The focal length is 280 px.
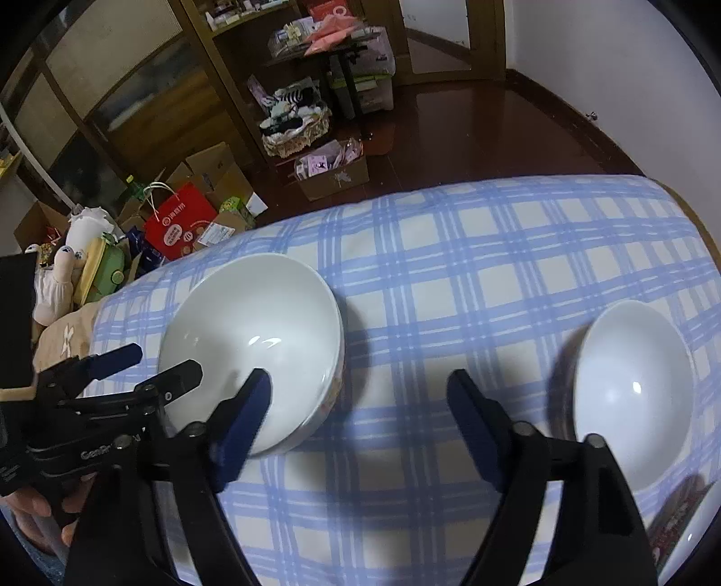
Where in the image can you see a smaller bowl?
(631,387)

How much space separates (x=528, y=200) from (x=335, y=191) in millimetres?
795

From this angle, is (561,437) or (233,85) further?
(233,85)

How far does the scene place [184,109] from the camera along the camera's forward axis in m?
0.79

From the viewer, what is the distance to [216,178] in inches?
32.52

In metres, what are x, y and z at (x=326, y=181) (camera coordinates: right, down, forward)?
(-0.112, -0.394, 0.872)

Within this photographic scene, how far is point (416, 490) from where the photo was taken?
138 millimetres

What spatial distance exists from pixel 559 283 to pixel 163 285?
405 mm

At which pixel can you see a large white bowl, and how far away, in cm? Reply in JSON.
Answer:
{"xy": [253, 342], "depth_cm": 20.4}

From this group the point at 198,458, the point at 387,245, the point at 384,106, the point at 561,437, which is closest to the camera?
the point at 198,458

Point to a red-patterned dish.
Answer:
(685, 518)

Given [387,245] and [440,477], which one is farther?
[387,245]

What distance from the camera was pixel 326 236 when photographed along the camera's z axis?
23.6 cm

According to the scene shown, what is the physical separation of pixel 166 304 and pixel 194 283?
0.05 m

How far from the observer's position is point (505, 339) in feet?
0.55

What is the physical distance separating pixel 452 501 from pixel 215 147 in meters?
1.14

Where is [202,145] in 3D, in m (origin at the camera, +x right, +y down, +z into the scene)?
(-0.694, -0.678, 0.946)

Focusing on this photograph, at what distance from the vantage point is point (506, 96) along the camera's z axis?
3.750 ft

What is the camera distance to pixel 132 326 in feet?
0.88

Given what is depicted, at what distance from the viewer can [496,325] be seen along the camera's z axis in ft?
0.57
